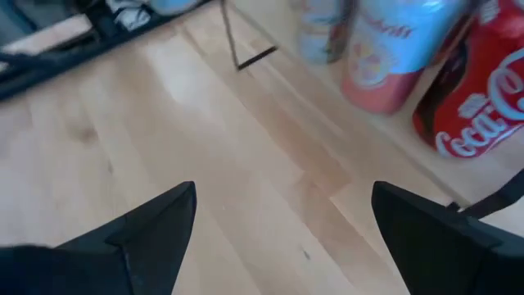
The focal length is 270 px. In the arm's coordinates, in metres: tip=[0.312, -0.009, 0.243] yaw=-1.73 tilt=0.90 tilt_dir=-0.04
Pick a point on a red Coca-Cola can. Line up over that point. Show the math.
Red Coca-Cola can: at (468, 115)
Going straight down, the gripper lands at: (299, 265)
Offset right in the image: about 0.123 m
Offset up in the image: about 0.069 m
Image right, in the arm's axes = (cos(yaw), sin(yaw)) = (cos(-1.73), sin(-1.73)) = (-0.159, -0.987)
Image up, in the arm's axes = (-sin(yaw), cos(yaw)) = (0.987, -0.159)
Move = offset right * image right + offset up * image up = 0.123 * (-0.159, -0.987) + 0.069 * (0.987, -0.159) = (0.049, -0.132) m
Goal = tip + move = (0.312, -0.009) + (0.049, -0.132) = (0.361, -0.141) m
Length of the move = sqrt(0.049^2 + (-0.132)^2) = 0.141 m
Lined up to begin with (within 0.02 m)? 0.141 >= 0.02, so no
